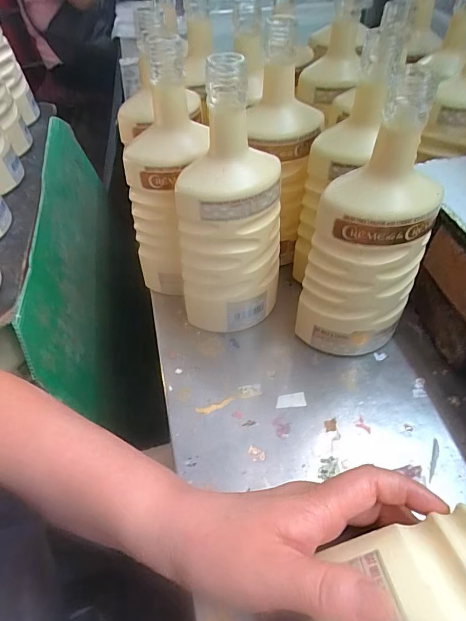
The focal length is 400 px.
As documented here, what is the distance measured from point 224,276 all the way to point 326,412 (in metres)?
0.160

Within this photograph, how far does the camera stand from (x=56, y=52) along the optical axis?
1.067 m

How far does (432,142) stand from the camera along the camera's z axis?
45.2 centimetres

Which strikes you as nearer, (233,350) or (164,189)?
(164,189)

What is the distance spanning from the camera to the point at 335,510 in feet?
0.701

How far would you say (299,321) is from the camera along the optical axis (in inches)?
16.47

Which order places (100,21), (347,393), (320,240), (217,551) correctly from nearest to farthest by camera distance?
(217,551) → (320,240) → (347,393) → (100,21)

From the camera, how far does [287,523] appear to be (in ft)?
0.676

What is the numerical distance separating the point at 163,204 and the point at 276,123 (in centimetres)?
13.3

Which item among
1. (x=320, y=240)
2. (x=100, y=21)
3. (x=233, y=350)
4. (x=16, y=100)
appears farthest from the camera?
(x=100, y=21)

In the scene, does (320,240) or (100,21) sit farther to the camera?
(100,21)

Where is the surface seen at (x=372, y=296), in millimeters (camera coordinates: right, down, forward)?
(123, -12, 354)

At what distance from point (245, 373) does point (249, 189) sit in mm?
182

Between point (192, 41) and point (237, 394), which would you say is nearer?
point (237, 394)

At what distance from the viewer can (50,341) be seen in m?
0.511

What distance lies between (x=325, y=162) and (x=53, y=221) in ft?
1.411

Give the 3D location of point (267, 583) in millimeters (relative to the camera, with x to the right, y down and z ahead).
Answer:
(16, 128, 189)

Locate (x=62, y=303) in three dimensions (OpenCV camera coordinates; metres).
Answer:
(-0.233, -0.009, 0.551)

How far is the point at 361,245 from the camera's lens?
12.55 inches

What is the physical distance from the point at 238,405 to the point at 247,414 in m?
0.014

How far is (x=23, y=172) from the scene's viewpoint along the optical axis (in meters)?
0.633

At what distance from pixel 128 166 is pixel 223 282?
0.448ft

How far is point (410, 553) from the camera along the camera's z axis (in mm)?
198
